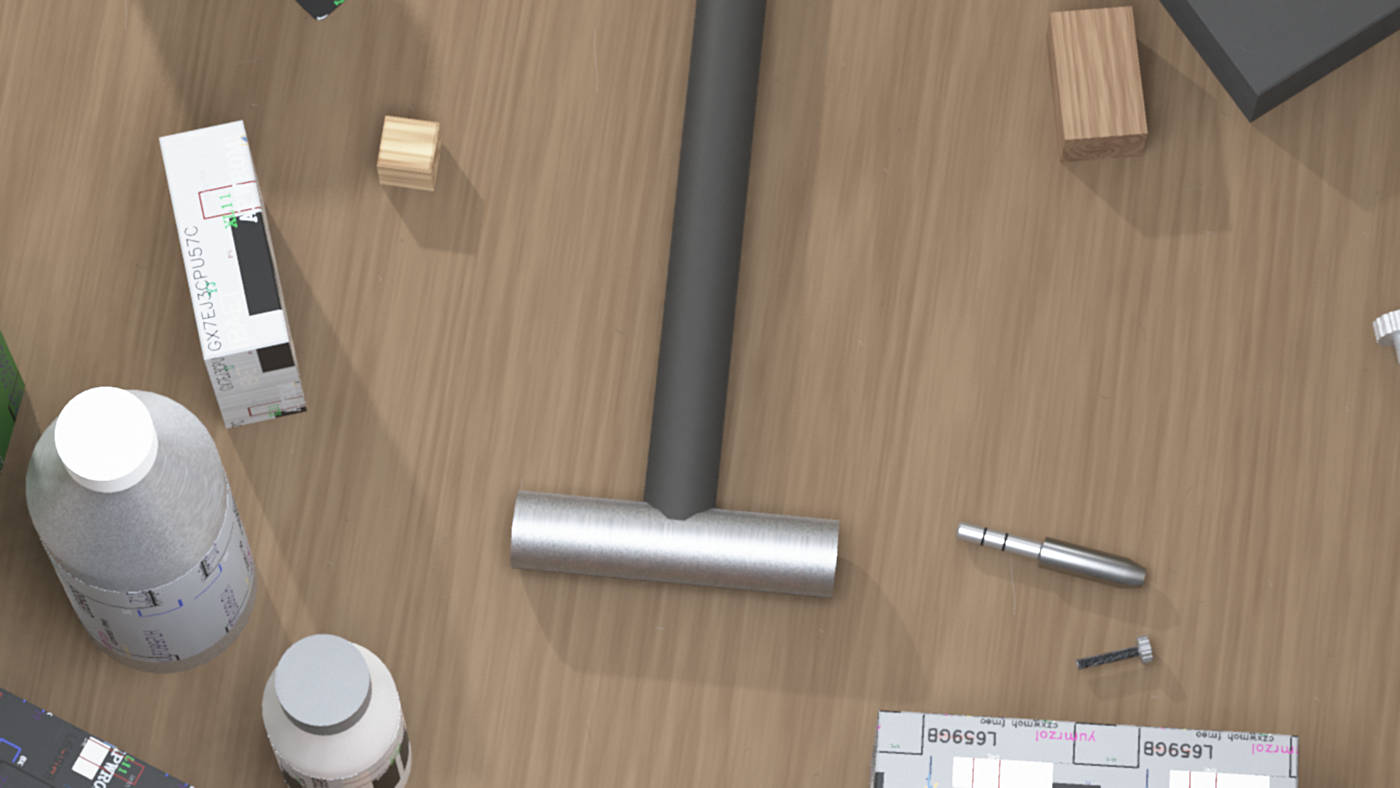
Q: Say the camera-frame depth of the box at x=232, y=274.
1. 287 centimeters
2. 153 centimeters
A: 2
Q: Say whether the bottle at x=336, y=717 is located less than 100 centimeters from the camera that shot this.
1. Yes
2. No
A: 2
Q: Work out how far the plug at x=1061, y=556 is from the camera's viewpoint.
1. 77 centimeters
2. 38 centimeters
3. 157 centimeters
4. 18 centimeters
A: 3
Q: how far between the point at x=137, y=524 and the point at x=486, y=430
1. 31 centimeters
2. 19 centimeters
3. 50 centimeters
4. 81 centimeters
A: 2
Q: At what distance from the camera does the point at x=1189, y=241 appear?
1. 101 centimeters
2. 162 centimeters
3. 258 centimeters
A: 2
